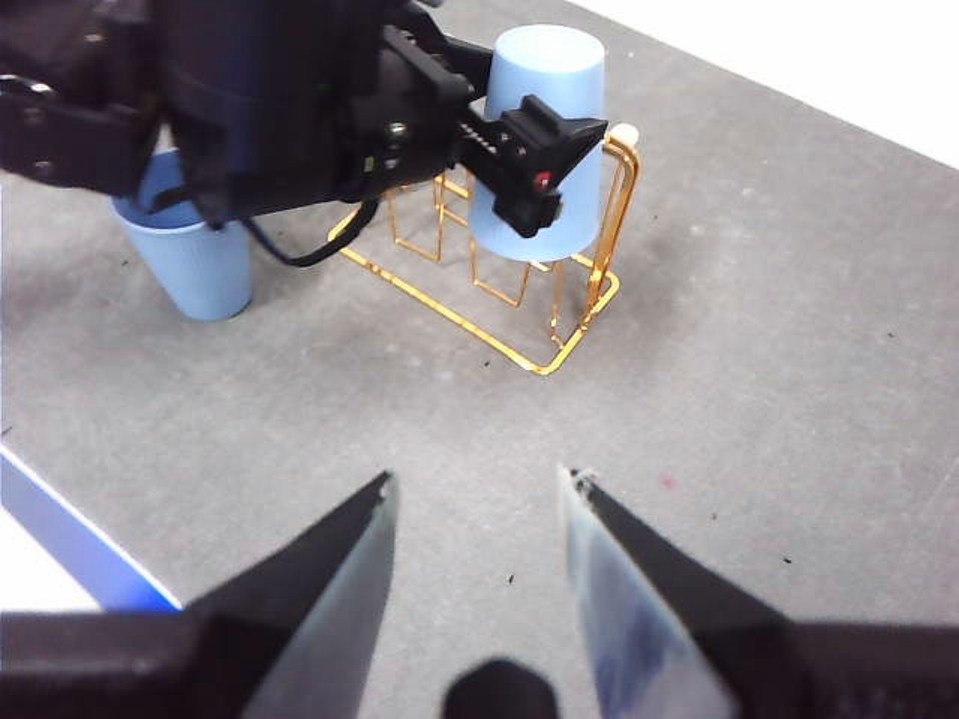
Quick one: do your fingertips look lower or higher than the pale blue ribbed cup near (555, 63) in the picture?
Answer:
In the picture, the fingertips appear lower than the pale blue ribbed cup near (555, 63).
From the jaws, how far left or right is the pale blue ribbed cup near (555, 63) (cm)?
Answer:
The horizontal offset in the image from the tool tip to the pale blue ribbed cup near (555, 63) is 2.8 centimetres to the right.
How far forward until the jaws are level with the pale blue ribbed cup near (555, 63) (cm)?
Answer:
Along the gripper's pointing direction, the pale blue ribbed cup near (555, 63) lies ahead of the fingertips by 22.4 centimetres.
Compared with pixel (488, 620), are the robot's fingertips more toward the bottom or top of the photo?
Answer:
The robot's fingertips are nearer the top of the photo than pixel (488, 620).
